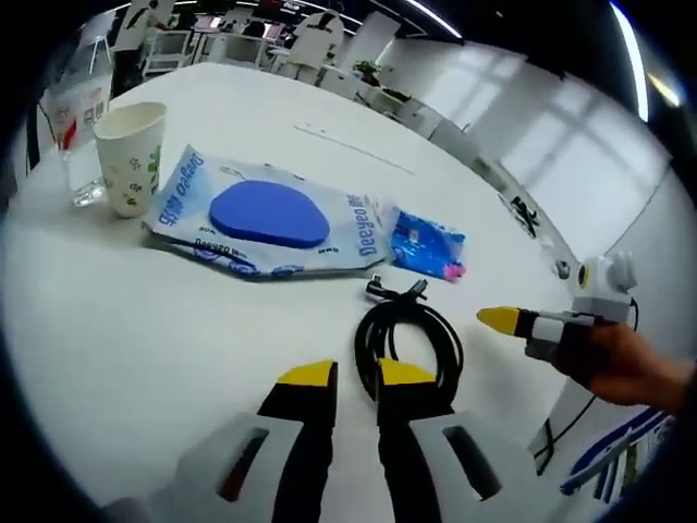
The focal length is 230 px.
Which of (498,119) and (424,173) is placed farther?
(498,119)

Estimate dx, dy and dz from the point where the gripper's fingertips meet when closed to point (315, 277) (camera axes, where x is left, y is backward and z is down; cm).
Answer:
(3.1, -6.5, -3.6)

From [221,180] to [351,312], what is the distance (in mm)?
173

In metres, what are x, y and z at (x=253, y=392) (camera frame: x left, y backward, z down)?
(0.062, -0.112, 0.079)

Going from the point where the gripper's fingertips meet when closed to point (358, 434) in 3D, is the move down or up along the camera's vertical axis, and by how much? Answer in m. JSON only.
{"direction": "down", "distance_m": 0.066}

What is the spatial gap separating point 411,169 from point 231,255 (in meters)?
0.468

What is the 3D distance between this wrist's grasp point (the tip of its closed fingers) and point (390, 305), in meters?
0.078

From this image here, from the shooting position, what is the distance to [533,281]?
0.545 meters

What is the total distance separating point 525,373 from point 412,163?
0.527 meters

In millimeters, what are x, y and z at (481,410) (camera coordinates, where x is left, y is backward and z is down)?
(-133, -179, 158)

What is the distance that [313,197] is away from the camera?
23.6cm

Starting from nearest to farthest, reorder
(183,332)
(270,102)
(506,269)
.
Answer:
(183,332) → (270,102) → (506,269)

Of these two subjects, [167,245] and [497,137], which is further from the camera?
[497,137]

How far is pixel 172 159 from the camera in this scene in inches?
7.12

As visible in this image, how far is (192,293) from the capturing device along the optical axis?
0.418 feet

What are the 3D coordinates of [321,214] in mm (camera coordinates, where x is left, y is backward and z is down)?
(34, -225, -46)

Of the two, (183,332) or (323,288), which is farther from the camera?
(323,288)

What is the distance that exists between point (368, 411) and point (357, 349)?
0.156ft

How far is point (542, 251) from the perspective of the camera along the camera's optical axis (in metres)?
1.087

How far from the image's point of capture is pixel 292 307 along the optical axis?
16.2 cm

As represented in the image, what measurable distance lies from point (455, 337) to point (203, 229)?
0.243 metres

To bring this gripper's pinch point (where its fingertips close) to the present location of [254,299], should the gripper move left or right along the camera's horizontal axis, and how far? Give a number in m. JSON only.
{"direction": "left", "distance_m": 0.069}

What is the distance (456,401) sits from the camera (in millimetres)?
174

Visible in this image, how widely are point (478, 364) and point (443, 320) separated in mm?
82

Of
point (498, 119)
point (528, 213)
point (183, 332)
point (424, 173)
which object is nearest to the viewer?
point (183, 332)

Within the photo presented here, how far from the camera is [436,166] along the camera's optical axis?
2.242ft

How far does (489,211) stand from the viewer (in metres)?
0.704
